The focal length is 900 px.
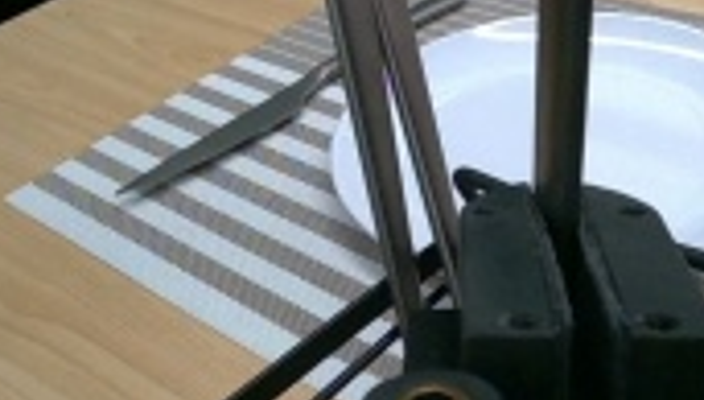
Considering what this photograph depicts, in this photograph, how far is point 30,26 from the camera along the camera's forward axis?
1.972ft

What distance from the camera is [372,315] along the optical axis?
16.2 cm

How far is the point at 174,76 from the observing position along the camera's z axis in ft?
1.684

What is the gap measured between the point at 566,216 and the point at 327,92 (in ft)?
1.210

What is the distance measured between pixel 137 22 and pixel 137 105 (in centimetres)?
10.5

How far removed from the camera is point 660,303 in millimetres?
78

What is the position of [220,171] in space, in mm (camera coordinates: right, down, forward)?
(-59, -13, 428)

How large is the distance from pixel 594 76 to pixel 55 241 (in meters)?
0.258

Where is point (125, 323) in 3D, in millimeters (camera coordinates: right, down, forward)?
(-85, 47, 356)

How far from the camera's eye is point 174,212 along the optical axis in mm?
407

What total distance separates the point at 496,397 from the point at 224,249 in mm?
316

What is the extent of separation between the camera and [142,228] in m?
0.402

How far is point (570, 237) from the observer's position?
3.99 inches

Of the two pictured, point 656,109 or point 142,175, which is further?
point 142,175

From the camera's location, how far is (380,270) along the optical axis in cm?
35.1

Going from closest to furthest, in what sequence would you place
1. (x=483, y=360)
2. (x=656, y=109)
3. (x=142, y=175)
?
1. (x=483, y=360)
2. (x=656, y=109)
3. (x=142, y=175)

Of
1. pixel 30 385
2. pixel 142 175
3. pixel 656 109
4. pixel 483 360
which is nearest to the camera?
pixel 483 360

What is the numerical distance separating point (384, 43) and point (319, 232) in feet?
0.725

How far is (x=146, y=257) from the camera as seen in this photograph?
38.6 cm

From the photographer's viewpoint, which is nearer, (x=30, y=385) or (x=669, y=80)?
(x=30, y=385)

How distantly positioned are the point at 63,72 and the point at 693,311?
1.666ft

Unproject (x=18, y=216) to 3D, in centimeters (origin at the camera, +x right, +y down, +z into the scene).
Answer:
(-14.8, 0.8, 42.7)
